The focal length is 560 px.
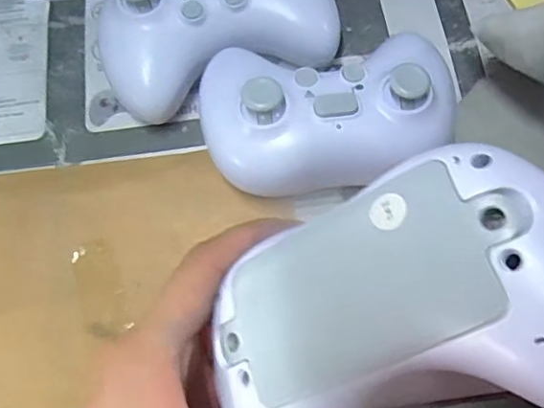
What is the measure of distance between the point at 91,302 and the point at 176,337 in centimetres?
9.4

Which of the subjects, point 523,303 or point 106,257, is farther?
point 106,257

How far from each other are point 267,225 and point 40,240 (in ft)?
0.412

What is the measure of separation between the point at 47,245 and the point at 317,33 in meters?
0.156

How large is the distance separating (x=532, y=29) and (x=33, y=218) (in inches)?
8.92

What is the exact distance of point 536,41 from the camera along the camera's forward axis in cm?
21.6

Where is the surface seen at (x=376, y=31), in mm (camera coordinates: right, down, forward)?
(55, -91, 290)

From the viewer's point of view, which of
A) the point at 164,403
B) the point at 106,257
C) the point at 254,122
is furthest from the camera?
the point at 106,257

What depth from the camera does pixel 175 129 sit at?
276 mm

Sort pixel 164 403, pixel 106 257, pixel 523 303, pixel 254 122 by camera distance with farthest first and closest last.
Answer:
pixel 106 257 → pixel 254 122 → pixel 164 403 → pixel 523 303

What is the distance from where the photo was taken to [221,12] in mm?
255

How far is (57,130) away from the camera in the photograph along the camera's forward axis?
0.279 metres

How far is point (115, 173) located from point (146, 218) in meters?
0.028

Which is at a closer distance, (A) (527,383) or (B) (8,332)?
(A) (527,383)

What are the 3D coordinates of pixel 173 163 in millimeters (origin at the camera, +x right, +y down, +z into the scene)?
(-46, -19, 267)

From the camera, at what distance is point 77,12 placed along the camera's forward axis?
0.302m

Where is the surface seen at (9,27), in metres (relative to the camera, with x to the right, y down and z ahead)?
(-0.139, -0.094, 0.302)

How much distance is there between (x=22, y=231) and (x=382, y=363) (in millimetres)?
186

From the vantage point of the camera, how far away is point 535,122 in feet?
0.838

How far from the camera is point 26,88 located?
28.9 centimetres

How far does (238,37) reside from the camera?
10.16 inches

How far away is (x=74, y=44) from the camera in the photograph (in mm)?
296

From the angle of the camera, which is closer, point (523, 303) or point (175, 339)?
point (523, 303)
